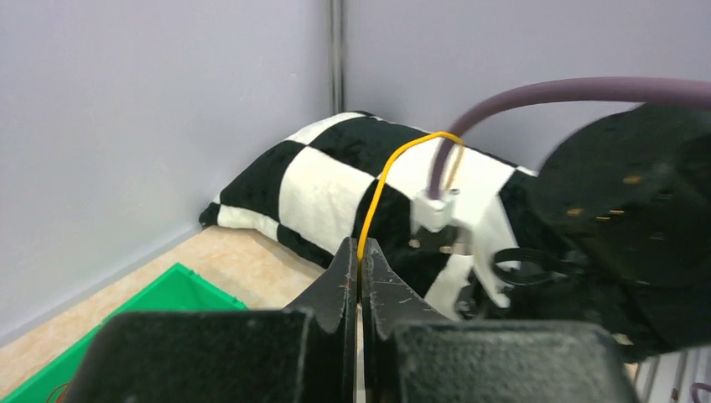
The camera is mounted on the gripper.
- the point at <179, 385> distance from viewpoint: 3.0 cm
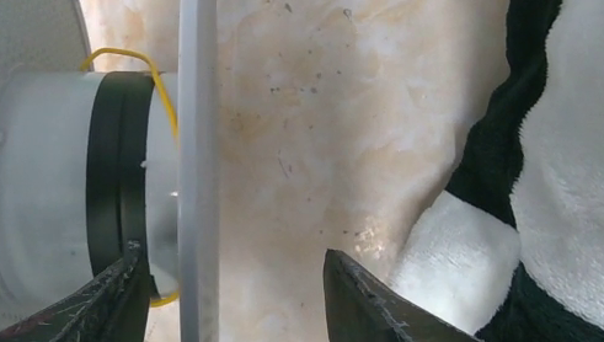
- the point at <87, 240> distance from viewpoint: 15.2 cm
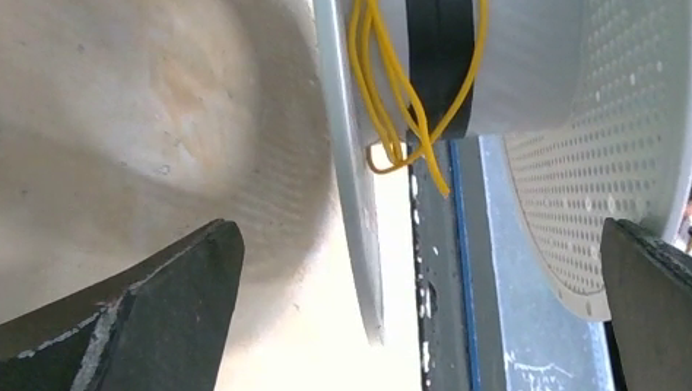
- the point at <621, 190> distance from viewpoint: 14.8 cm
